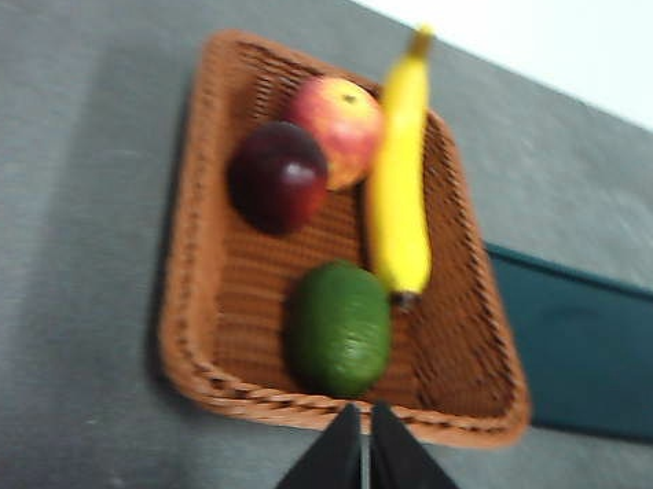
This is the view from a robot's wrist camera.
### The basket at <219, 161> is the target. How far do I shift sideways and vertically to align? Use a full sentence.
In the plane normal to the approach direction, the tool must move to align with the basket at <219, 161> by 0.088 m to the left and 0.002 m up.

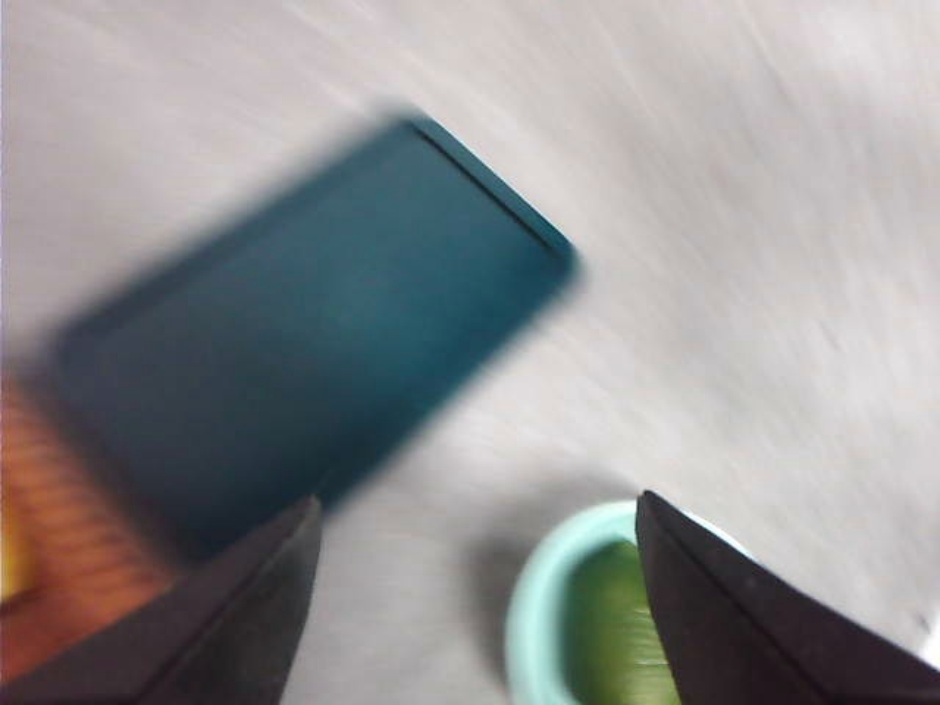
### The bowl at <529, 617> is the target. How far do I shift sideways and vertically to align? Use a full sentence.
In the plane normal to the approach direction, the tool must move to align with the bowl at <529, 617> by 0.022 m to the right and 0.158 m down.

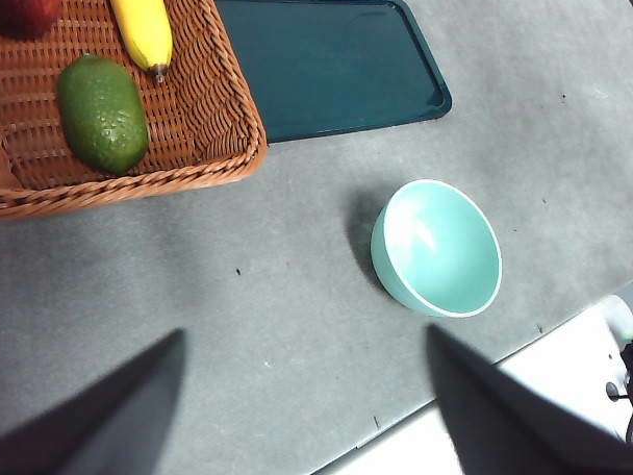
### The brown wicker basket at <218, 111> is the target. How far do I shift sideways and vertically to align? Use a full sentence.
In the plane normal to the approach direction, the tool must move to align with the brown wicker basket at <218, 111> by 0.069 m to the left and 0.026 m up.

